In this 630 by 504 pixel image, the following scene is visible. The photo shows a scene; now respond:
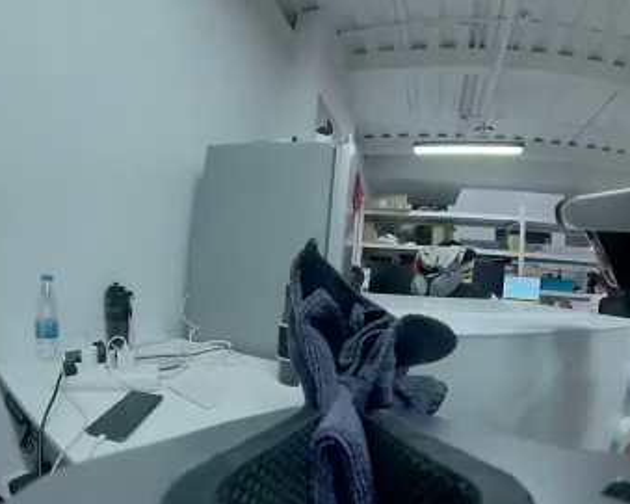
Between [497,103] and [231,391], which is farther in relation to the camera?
[497,103]

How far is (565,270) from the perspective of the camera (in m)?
3.247

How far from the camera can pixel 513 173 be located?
3.191 meters

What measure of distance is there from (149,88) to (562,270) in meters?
4.897

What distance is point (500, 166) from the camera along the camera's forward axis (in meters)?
3.266

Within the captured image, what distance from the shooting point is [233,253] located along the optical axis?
0.974m

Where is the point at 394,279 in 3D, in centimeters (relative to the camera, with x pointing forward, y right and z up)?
(310.6, 90.7, -31.2)

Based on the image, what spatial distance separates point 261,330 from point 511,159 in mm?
3922

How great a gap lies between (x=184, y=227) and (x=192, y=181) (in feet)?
0.631

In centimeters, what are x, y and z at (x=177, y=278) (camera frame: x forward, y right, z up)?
(104.8, -53.7, -9.6)

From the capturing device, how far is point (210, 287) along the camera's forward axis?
3.222ft

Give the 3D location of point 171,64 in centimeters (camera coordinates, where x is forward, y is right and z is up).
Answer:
(92.4, -54.9, 71.8)

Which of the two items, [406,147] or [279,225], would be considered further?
[406,147]

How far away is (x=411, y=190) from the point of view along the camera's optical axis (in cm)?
409.8

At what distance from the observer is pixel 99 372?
51.5 cm

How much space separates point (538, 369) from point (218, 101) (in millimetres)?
1419

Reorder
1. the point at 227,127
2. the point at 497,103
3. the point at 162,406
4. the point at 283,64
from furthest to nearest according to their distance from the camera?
the point at 497,103 → the point at 283,64 → the point at 227,127 → the point at 162,406

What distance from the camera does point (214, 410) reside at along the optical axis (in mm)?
505

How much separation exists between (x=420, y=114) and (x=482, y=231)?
184.6cm

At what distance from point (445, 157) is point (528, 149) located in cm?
110.5

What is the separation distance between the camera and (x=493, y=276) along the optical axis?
8.504ft

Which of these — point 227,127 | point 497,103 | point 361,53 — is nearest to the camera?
point 227,127
